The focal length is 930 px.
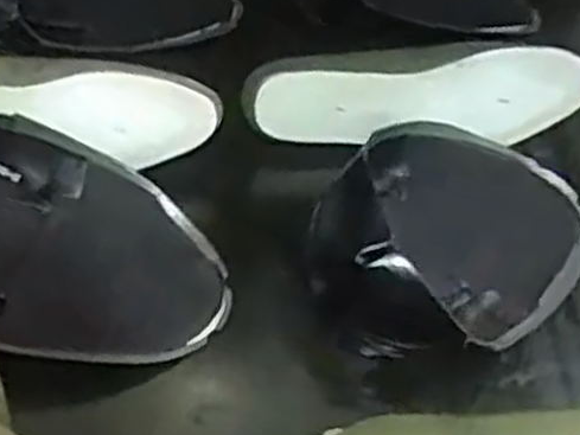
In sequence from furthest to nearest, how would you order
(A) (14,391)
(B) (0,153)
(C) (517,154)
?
(C) (517,154)
(B) (0,153)
(A) (14,391)

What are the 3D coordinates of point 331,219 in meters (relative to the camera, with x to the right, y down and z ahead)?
(0.031, 0.002, 0.701)

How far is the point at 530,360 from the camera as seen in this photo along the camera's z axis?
708mm

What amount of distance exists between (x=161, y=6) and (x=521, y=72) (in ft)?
1.339

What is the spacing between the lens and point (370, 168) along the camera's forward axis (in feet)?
2.400

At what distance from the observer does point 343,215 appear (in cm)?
69.7

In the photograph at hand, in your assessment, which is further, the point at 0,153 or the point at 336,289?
the point at 0,153

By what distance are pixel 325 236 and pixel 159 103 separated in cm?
18.9

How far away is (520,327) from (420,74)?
0.236 metres

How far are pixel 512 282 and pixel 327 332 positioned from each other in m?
0.159

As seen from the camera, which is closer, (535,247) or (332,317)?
(332,317)

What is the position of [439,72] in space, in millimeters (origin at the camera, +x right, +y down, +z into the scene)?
(128, -124, 804)

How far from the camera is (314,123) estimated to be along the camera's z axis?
818 mm

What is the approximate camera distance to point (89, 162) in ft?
2.444

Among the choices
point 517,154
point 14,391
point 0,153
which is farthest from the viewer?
point 517,154

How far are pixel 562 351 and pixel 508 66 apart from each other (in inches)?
9.90

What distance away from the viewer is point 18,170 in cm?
75.1

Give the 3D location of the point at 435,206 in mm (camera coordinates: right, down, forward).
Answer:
(119, -9, 767)

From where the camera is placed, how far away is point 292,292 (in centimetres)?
69.2

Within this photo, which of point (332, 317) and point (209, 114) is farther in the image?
point (209, 114)

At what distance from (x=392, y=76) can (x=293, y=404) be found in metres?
0.302

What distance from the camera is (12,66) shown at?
30.26 inches

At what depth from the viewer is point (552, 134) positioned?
2.947ft
